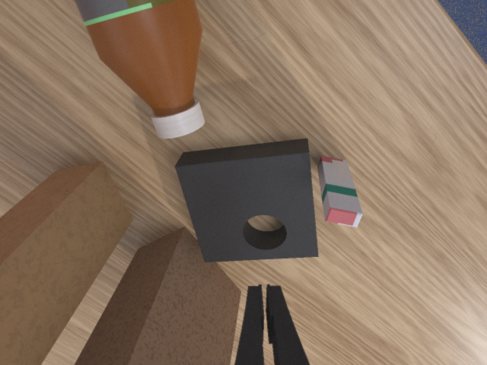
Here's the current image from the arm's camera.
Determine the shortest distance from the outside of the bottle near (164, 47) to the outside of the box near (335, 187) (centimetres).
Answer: 8.2 cm
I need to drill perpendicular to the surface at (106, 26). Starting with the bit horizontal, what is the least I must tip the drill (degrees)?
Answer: 76°
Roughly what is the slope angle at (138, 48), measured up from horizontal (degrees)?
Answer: 9°
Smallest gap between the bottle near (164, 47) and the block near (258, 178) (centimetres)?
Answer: 2.9 cm
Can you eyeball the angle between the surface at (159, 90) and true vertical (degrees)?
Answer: 63°
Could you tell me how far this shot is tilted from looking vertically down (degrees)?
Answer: 32°
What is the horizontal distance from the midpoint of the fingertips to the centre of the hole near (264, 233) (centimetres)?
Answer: 5.0 cm
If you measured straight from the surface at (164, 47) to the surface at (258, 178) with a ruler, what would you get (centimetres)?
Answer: 10.4 cm
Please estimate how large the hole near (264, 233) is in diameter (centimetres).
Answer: 3.3 cm
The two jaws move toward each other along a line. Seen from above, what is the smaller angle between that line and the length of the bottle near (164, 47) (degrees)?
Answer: 76°
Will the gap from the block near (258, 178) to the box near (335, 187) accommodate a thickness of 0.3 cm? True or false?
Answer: true
